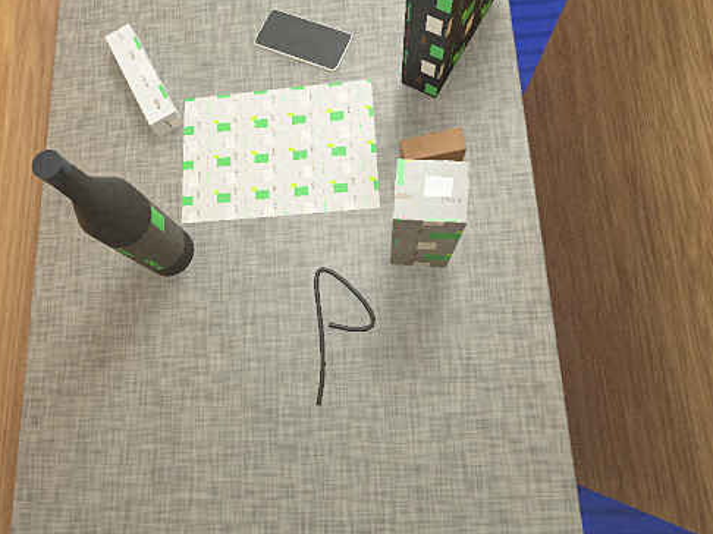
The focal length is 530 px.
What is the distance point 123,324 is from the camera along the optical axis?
0.75 meters

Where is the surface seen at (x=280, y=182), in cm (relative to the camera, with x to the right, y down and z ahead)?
(-11.4, -12.7, 79.0)

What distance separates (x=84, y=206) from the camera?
54.0 centimetres

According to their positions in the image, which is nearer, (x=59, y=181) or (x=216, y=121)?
(x=59, y=181)

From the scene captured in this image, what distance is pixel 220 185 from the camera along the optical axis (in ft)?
2.60

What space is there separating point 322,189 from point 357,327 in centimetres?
21.2

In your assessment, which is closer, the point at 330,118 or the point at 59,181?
the point at 59,181

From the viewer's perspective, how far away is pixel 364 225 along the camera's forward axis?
0.77 meters

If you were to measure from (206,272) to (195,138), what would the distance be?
0.22 m

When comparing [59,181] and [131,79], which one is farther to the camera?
[131,79]

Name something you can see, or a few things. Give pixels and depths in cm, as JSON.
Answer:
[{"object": "box", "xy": [144, 81], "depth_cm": 80.3}]

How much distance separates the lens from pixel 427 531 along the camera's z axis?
26.17 inches

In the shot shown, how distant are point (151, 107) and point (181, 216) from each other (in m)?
0.17

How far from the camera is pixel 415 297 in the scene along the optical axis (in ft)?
2.42

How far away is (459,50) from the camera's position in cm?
80.0

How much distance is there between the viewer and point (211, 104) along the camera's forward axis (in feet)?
2.72

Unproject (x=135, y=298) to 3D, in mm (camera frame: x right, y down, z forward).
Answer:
(-326, 46, 756)

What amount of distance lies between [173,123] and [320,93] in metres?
0.23
